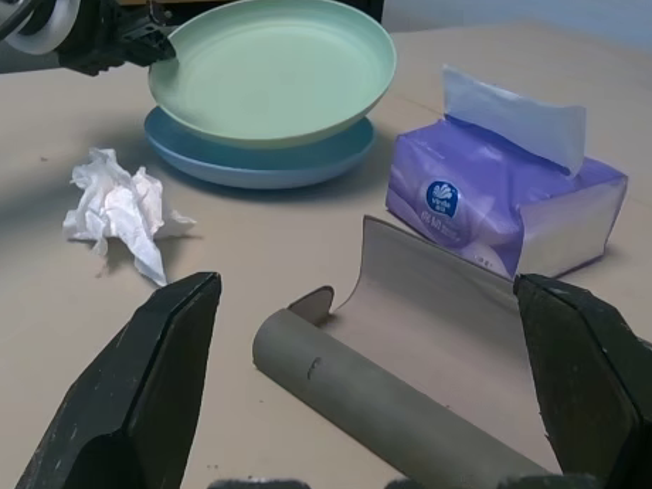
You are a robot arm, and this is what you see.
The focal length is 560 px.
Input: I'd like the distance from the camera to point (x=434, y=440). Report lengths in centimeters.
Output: approx. 21.2 cm
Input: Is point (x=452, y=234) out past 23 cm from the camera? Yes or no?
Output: yes
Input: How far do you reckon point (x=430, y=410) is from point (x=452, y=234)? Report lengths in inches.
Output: approx. 5.9 in
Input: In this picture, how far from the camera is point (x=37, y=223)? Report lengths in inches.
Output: approx. 13.4 in
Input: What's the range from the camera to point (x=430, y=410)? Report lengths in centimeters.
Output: approx. 21.7 cm
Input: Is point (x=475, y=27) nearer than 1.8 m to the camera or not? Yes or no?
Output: yes
